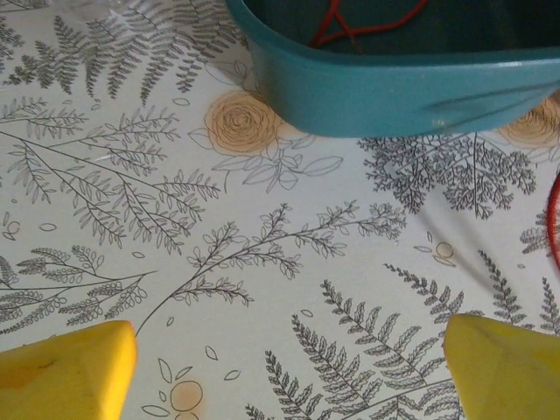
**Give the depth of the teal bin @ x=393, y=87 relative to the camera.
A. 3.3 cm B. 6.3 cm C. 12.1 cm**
C. 12.1 cm

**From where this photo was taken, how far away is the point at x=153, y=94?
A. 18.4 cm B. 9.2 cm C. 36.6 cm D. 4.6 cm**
A. 18.4 cm

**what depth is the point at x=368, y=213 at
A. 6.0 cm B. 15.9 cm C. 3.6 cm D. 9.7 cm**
B. 15.9 cm

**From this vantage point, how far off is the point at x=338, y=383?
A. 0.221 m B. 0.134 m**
B. 0.134 m

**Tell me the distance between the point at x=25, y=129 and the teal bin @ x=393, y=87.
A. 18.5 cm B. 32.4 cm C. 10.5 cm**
A. 18.5 cm

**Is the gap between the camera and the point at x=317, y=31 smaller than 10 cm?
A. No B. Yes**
A. No

